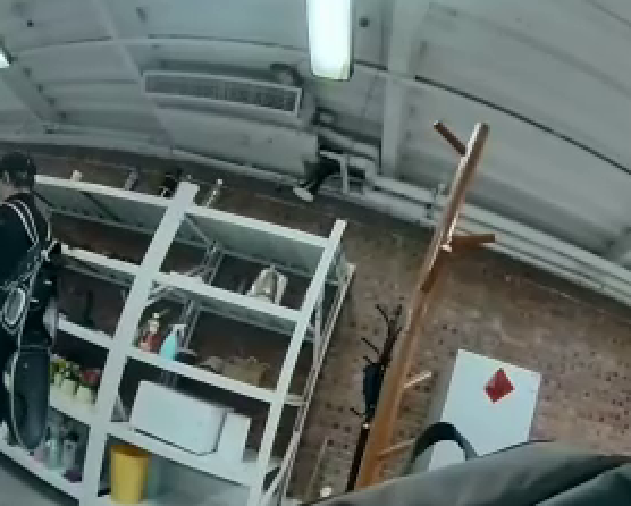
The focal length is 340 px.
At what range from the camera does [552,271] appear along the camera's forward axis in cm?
221.0

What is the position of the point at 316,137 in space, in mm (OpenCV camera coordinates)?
(-17, -749, 2406)

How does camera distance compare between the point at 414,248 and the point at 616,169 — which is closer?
the point at 616,169

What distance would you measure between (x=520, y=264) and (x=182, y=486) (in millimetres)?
2862

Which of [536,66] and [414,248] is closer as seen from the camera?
[536,66]

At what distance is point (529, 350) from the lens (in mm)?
2043

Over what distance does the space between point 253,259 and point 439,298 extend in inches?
52.46

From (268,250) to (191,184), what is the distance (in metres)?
0.598

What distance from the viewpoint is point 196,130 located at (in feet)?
9.009

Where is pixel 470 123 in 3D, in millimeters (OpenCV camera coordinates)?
(868, -843, 2018)

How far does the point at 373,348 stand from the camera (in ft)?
6.757

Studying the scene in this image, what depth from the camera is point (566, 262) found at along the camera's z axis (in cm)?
203.6

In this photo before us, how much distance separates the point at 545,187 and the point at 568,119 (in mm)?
612

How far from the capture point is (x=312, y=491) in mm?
1885

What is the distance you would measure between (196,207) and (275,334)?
0.911 metres

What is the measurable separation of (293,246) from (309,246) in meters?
0.137

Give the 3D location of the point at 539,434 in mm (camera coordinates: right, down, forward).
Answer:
(1482, 1218, 1772)

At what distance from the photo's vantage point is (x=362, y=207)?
2701 mm

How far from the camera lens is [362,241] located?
257.2 cm

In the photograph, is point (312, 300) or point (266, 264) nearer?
point (312, 300)

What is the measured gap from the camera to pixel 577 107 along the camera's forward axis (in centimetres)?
151.0
